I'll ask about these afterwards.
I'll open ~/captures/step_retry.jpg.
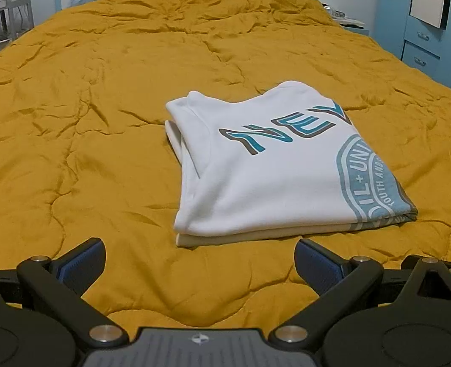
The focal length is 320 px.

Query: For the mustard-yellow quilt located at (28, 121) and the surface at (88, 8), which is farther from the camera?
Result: The surface at (88, 8).
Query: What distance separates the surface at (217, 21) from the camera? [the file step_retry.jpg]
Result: Approximately 119.5 cm.
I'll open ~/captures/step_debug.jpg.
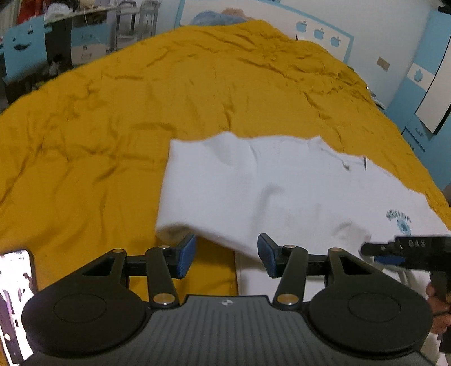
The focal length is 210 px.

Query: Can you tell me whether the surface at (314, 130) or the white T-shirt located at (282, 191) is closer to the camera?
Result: The white T-shirt located at (282, 191).
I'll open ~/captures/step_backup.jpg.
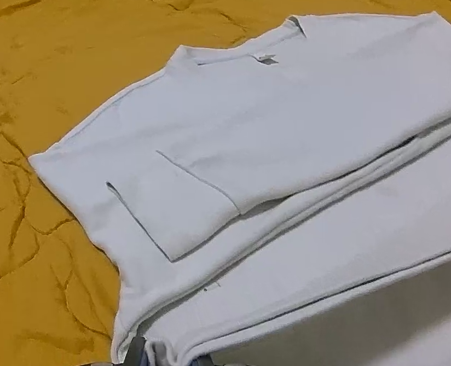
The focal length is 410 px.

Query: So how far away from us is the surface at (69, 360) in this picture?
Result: Approximately 20.1 cm.
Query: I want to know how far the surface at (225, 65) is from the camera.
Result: Approximately 43.1 cm.
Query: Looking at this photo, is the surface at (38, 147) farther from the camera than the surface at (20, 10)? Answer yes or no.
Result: No.
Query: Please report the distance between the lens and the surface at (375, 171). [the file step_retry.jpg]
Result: Approximately 32.0 cm.
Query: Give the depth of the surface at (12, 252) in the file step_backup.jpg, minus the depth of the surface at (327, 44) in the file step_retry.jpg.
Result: -69.1 cm.
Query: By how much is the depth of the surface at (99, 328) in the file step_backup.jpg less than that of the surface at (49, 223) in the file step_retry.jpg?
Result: 5.4 cm.
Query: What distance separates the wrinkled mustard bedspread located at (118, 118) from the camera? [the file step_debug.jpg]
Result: Approximately 34.8 cm.
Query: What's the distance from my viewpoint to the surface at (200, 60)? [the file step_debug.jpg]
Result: Approximately 75.2 cm.
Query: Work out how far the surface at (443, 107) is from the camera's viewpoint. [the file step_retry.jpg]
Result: Approximately 59.9 cm.
